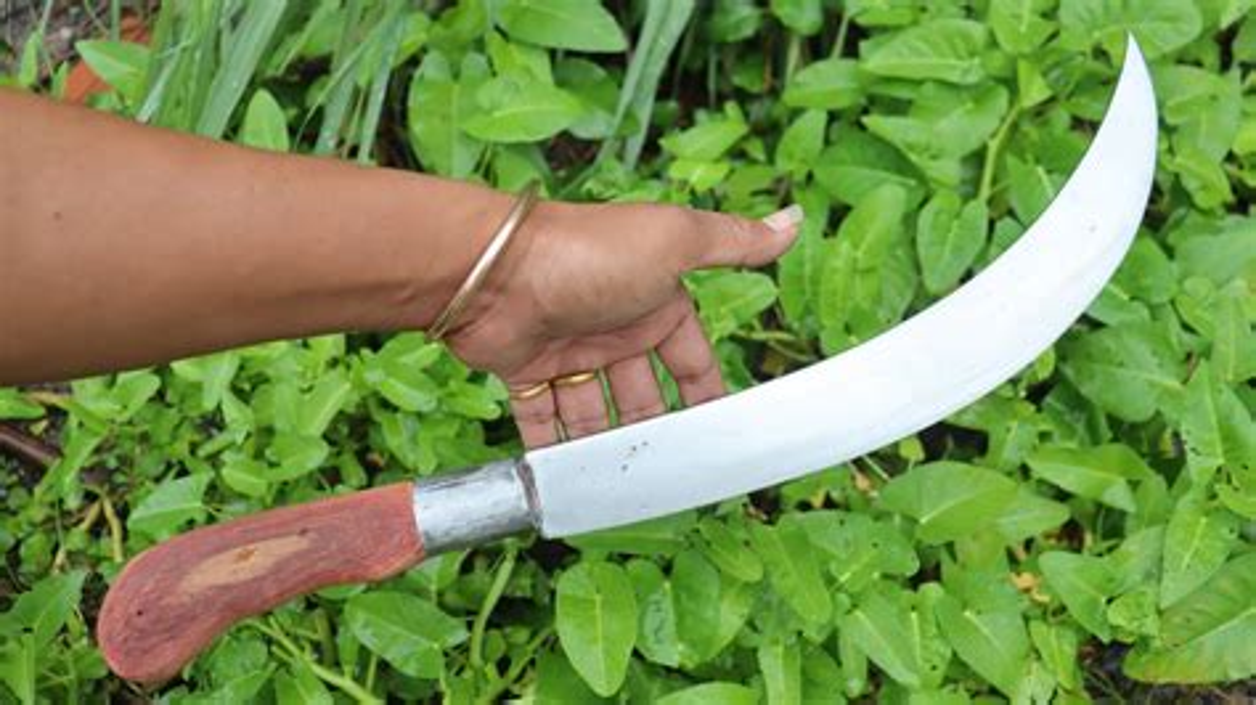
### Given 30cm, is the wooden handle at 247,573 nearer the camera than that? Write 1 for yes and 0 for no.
0

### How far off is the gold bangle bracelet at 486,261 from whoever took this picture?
About 78.8cm.

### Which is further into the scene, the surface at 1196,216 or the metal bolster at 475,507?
The surface at 1196,216.

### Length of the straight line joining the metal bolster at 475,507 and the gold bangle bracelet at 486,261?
About 8.5cm.

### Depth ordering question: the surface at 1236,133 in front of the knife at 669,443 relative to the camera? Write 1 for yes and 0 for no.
0

